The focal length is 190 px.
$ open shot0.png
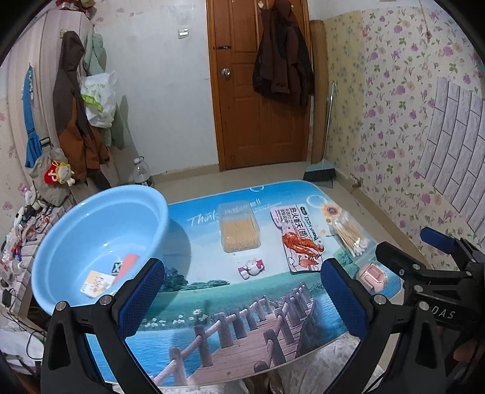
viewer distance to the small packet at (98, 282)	20.3 centimeters.
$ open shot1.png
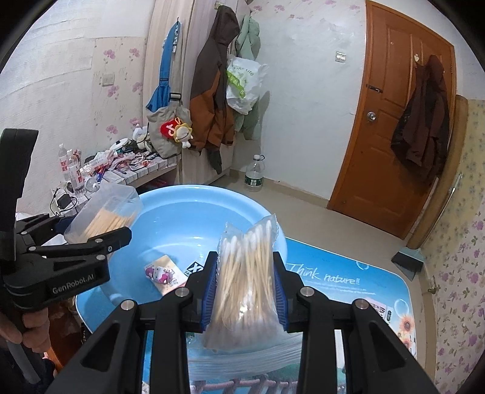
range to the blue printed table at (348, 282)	29.5 centimeters.
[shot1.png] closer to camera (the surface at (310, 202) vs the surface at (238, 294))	The surface at (238, 294).
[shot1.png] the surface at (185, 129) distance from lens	89.7 centimeters.
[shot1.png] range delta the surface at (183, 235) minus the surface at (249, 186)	-131.4 centimeters.
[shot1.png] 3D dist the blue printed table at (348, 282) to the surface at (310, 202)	139.7 centimeters.
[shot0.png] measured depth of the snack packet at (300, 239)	28.9 centimeters.
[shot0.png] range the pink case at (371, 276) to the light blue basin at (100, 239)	45.7 centimeters.
